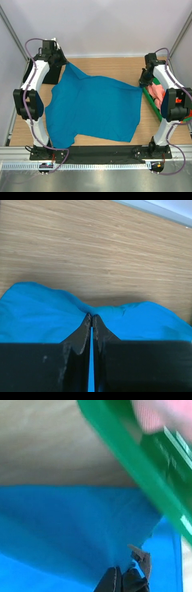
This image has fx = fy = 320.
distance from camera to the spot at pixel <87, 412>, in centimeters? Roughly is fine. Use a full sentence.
The z-distance from the camera to the spot at pixel <87, 412> is 14 centimeters.

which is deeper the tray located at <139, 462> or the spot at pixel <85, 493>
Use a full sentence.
Measured from the camera, the farther of the tray located at <139, 462> and the spot at pixel <85, 493> is the spot at pixel <85, 493>.

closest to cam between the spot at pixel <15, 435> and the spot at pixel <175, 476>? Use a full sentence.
Depth-wise, of the spot at pixel <15, 435> and the spot at pixel <175, 476>, the nearer is the spot at pixel <175, 476>.

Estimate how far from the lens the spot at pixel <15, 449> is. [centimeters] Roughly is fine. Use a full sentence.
The distance from the camera to the spot at pixel <15, 449> is 23 centimeters.

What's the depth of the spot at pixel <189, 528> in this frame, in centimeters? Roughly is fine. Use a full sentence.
Looking through the camera, the spot at pixel <189, 528> is about 16 centimeters away.

